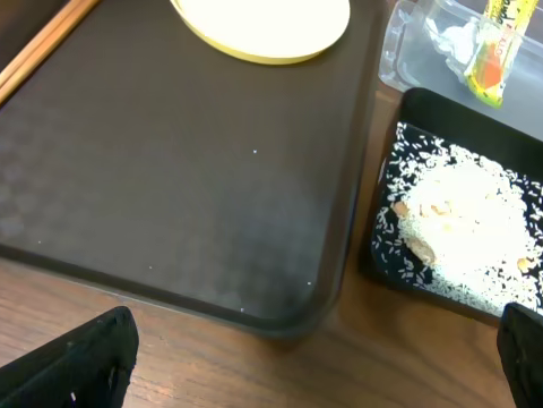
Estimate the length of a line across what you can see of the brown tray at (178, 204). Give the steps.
Real size ~ 28.1 cm
Edges: (3, 107), (360, 174)
Apparent size = sqrt((360 - 3)**2 + (174 - 107)**2) = 363 px
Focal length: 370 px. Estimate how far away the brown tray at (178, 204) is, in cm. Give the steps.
Distance from the camera = focal length * real size / apparent size = 370 * 28.1 / 363 = 28.6 cm
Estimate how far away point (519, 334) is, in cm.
8.1
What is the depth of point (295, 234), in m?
0.289
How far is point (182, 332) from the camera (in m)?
0.242
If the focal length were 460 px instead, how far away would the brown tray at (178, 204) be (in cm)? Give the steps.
Distance from the camera = focal length * real size / apparent size = 460 * 28.1 / 363 = 35.6 cm
